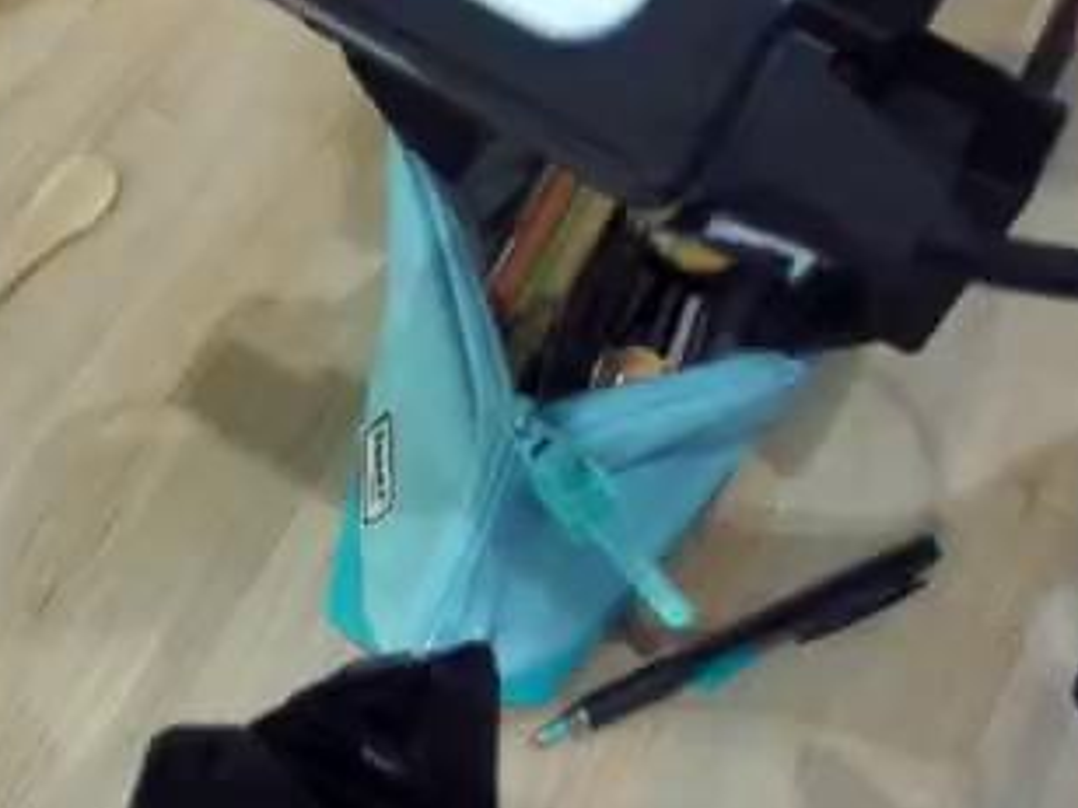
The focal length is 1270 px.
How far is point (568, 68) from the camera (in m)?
0.145
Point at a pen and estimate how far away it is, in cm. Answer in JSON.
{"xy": [743, 645], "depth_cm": 40.3}
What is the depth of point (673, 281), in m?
0.416
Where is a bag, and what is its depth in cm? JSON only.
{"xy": [449, 505], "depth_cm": 33.7}
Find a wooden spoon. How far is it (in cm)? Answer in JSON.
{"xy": [8, 260], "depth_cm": 44.1}
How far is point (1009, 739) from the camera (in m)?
0.403
